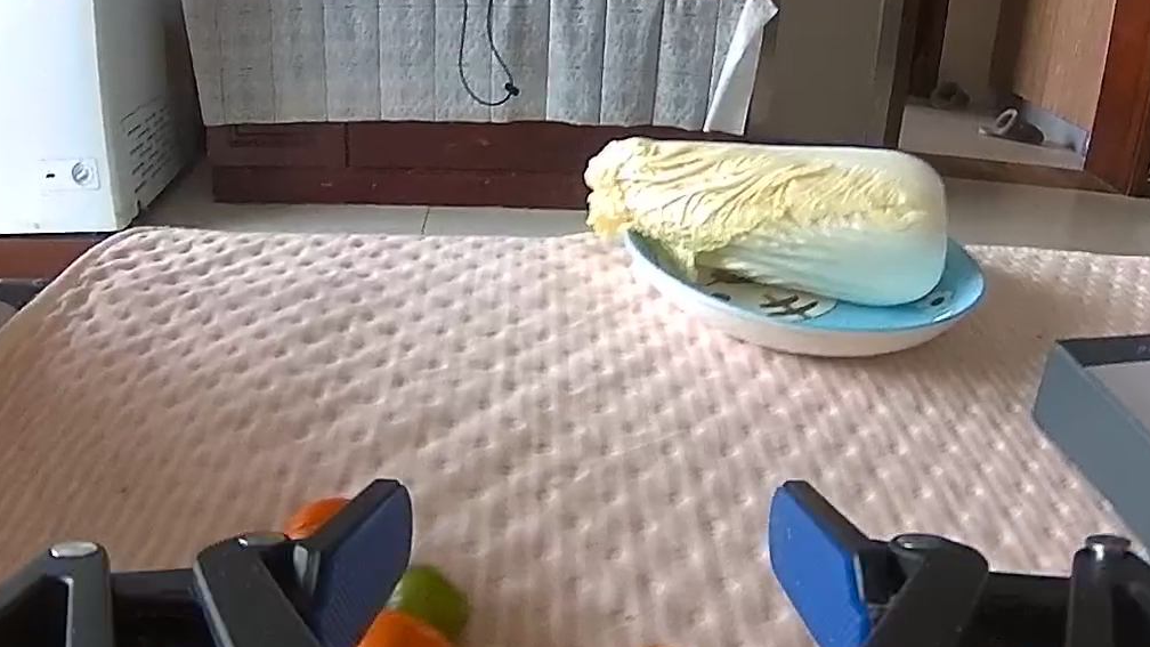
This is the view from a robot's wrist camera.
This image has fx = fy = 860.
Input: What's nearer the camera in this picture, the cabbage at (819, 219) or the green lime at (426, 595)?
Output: green lime
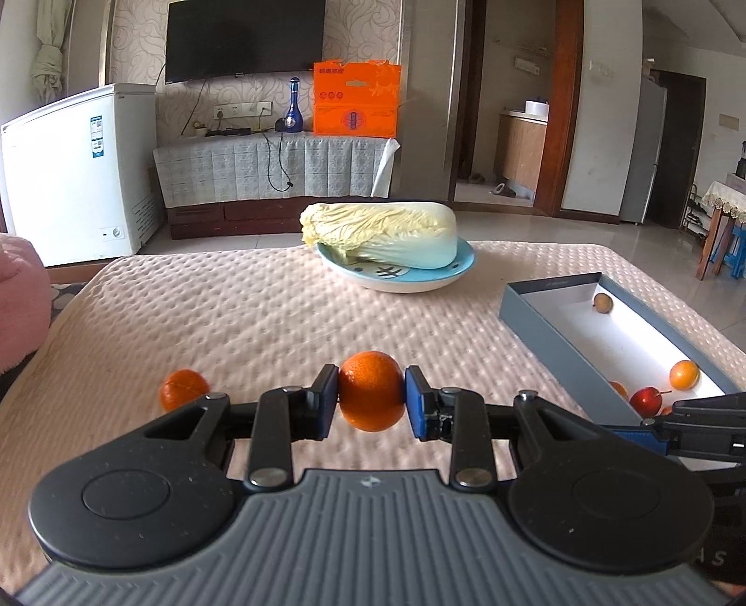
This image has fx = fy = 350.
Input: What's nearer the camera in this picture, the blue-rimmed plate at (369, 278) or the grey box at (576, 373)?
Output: grey box
